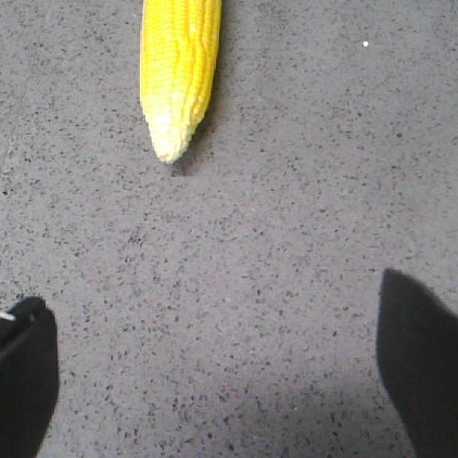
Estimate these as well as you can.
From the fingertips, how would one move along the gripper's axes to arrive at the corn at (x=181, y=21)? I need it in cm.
That's 2.2 centimeters to the left, 5.0 centimeters up and 23.6 centimeters forward.
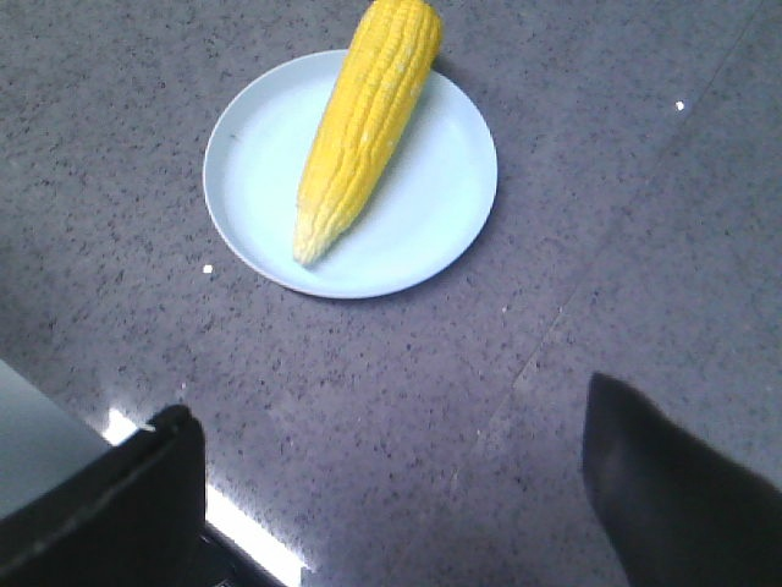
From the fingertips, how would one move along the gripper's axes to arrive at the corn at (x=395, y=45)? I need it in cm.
That's 0.0 centimeters to the left, 7.5 centimeters up and 28.8 centimeters forward.
